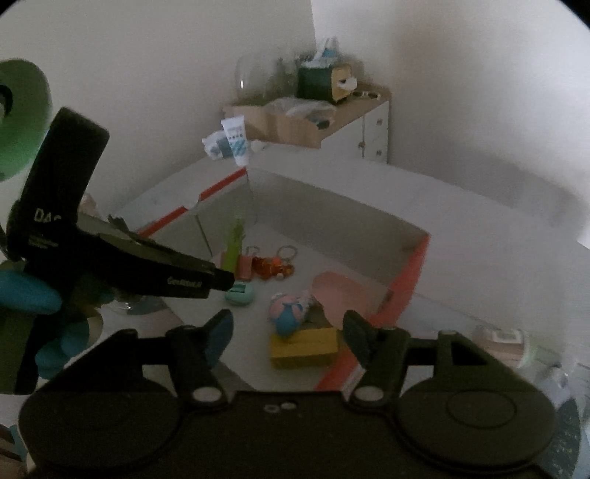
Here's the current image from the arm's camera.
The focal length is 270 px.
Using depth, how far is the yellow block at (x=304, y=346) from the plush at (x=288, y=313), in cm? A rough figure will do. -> 4 cm
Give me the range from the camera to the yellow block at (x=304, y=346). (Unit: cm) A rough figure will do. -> 26 cm
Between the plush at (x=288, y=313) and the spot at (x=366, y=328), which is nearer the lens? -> the spot at (x=366, y=328)
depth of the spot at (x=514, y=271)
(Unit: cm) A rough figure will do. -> 32 cm
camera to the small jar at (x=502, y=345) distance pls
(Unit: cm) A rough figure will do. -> 21 cm
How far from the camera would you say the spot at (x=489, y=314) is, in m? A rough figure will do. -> 0.28 m
